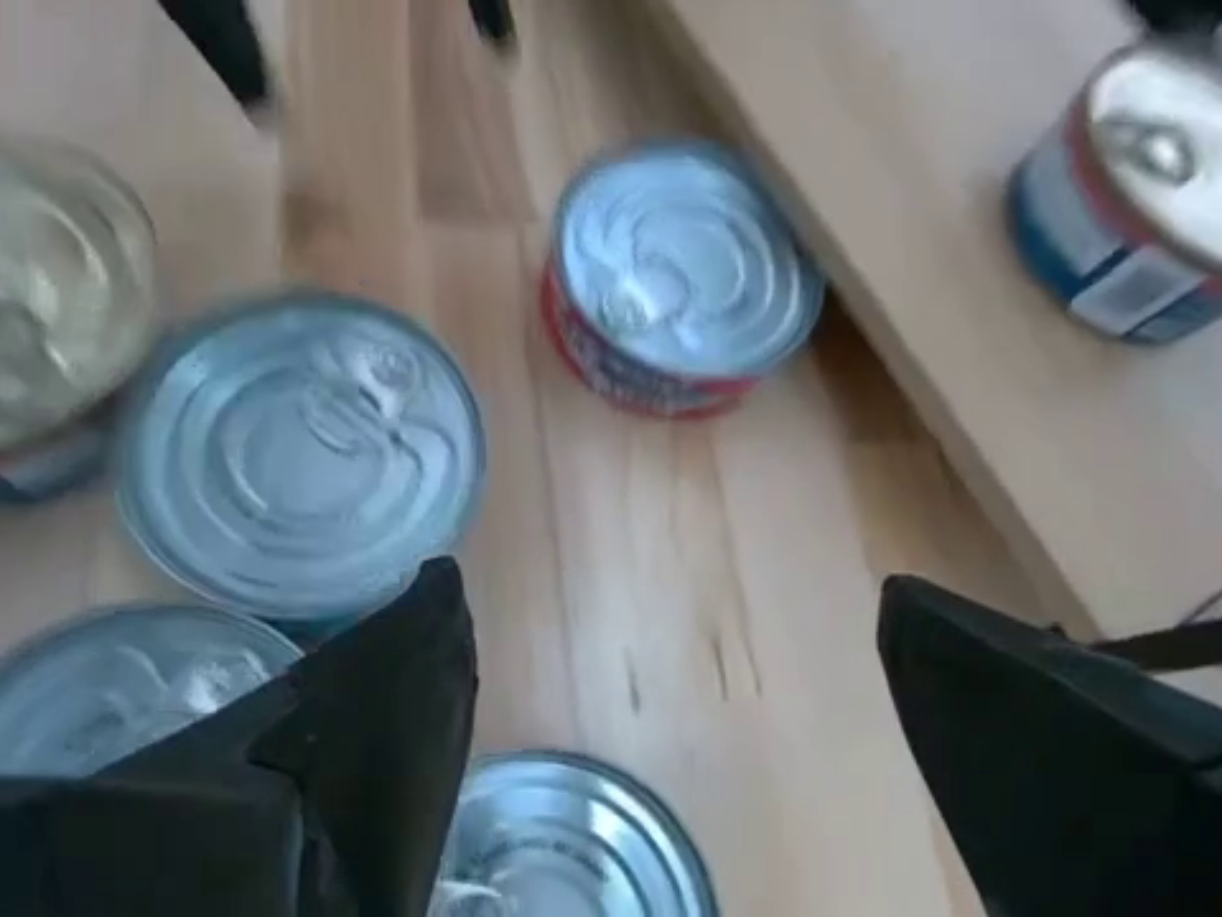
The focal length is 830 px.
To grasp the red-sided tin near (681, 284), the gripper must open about 3.3 inches.
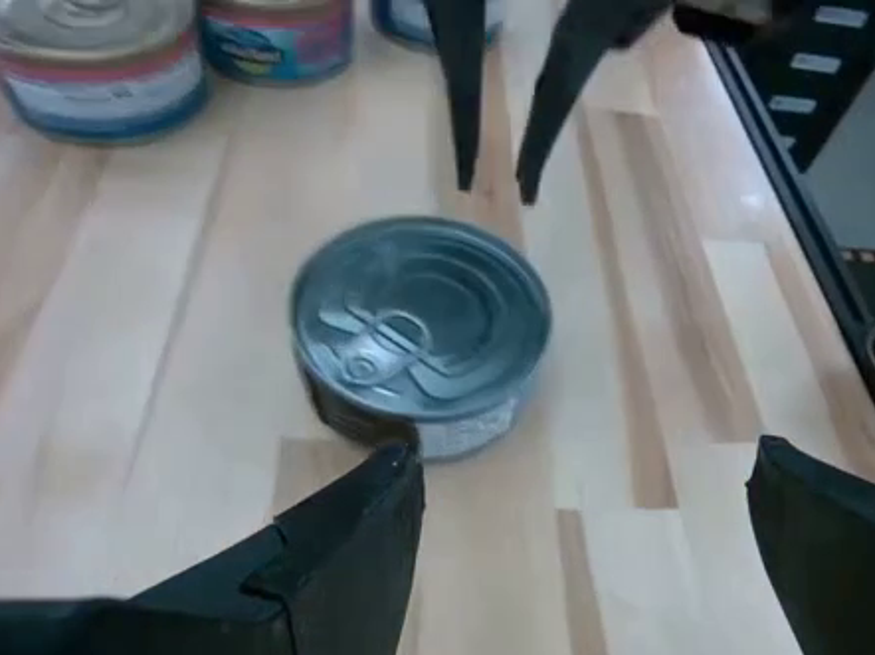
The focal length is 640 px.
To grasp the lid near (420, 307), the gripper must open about 3.2 inches.
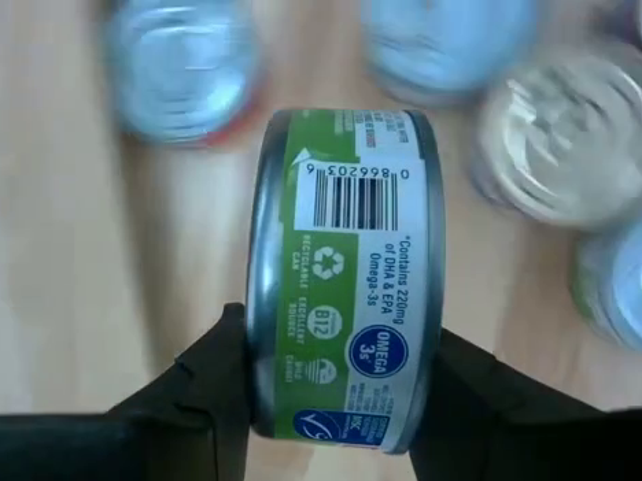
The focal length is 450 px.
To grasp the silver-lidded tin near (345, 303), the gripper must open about 1.3 inches.
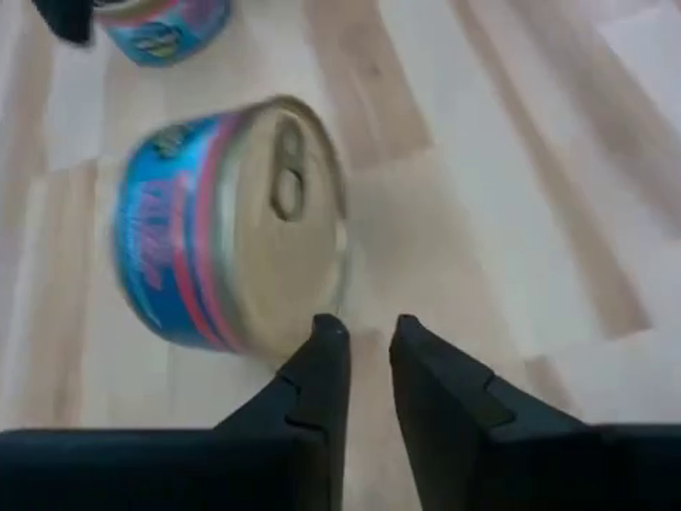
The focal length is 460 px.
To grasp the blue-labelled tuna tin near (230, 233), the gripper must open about 3.1 inches.
